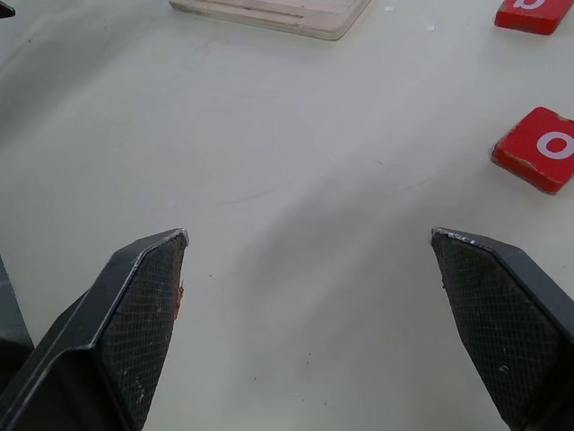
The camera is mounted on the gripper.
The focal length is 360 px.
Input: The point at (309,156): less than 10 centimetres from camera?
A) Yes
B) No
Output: B) No
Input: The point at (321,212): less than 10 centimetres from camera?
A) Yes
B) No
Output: B) No
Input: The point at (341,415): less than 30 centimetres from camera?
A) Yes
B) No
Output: A) Yes
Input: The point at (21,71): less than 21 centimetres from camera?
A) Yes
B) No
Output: B) No
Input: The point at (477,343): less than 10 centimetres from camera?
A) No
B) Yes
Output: B) Yes
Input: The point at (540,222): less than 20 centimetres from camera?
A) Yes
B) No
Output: A) Yes
